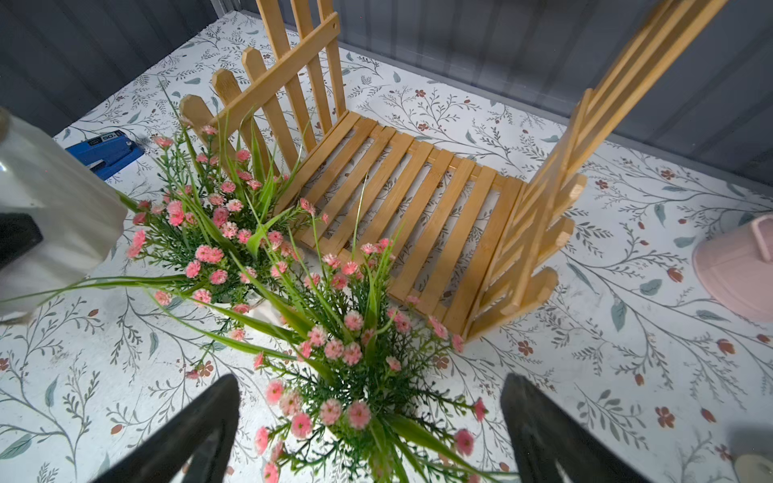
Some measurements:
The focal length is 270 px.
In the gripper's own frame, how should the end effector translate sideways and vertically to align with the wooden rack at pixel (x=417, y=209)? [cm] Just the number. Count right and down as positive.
(5.1, 3.8)
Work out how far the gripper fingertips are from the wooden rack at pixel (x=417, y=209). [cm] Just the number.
27.5
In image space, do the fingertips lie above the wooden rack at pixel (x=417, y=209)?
no
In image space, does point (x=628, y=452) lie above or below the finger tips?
below
